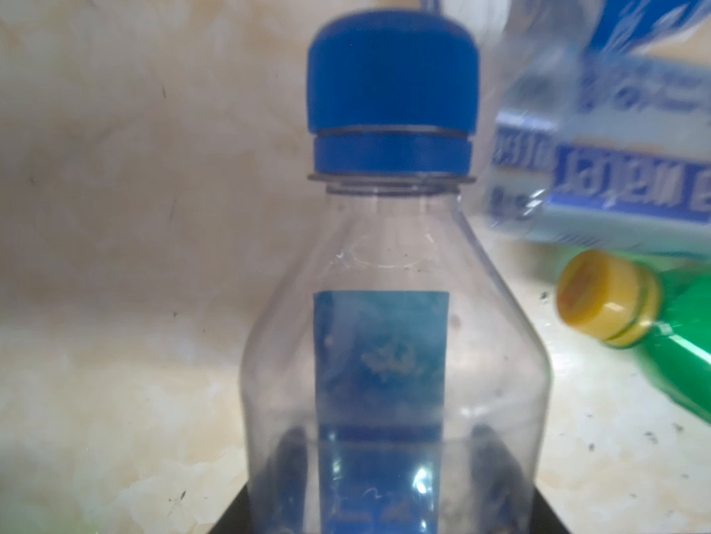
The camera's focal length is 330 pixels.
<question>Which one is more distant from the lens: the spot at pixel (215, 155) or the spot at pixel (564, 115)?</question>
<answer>the spot at pixel (215, 155)</answer>
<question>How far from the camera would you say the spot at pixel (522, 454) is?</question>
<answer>93 millimetres</answer>
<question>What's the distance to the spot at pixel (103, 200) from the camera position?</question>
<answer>151 millimetres</answer>
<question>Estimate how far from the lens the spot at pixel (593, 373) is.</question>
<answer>151 millimetres</answer>
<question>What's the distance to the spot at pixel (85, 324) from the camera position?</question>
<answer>160 millimetres</answer>
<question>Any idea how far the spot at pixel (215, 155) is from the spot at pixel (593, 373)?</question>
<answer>198 millimetres</answer>
